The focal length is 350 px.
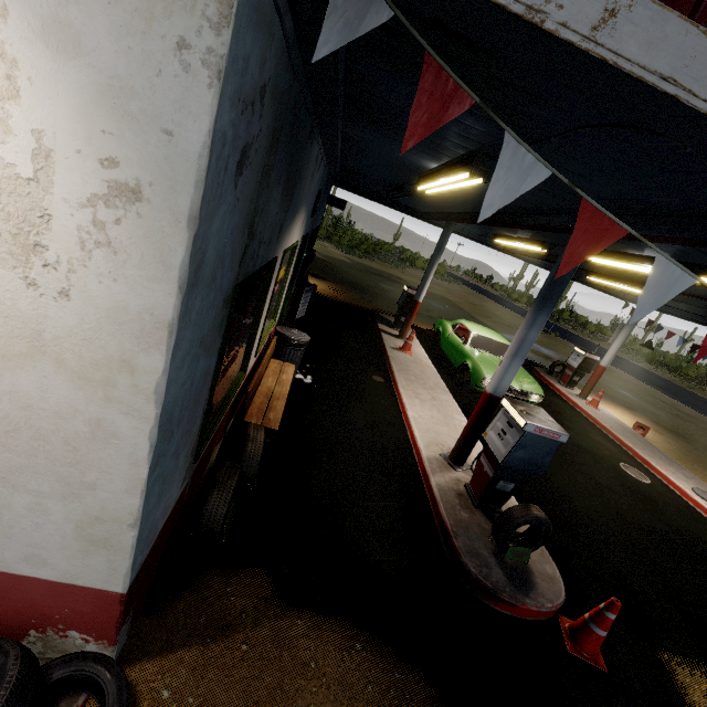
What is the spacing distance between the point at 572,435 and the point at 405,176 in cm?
805

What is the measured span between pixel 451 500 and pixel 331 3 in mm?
5162

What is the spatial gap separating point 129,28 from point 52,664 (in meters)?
3.29

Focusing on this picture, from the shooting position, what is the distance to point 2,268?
55.4 inches

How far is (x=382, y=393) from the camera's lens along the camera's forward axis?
785 centimetres

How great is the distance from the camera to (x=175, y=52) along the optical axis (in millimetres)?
1173

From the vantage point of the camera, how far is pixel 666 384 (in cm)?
2519

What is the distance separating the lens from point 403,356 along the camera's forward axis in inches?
400

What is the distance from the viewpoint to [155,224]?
1367 mm

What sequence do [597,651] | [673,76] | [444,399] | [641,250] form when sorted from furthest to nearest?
[444,399] > [641,250] > [597,651] > [673,76]

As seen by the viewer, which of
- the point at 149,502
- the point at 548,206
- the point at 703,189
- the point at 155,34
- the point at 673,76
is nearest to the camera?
the point at 155,34

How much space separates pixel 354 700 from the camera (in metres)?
2.71

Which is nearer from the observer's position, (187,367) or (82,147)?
(82,147)

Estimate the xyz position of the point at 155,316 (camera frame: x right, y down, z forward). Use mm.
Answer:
(-842, -157, 1501)

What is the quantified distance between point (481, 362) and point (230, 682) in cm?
842

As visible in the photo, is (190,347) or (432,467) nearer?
(190,347)

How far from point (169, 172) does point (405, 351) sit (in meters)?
9.47

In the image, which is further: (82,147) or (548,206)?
(548,206)

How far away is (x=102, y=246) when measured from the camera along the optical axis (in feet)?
4.56

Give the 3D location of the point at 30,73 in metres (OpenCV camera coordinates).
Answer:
(-1.08, -0.93, 1.18)

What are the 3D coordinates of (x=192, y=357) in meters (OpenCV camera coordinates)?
(-0.89, 0.02, 1.95)

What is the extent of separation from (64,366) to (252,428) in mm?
2622

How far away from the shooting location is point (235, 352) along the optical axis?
3725 millimetres
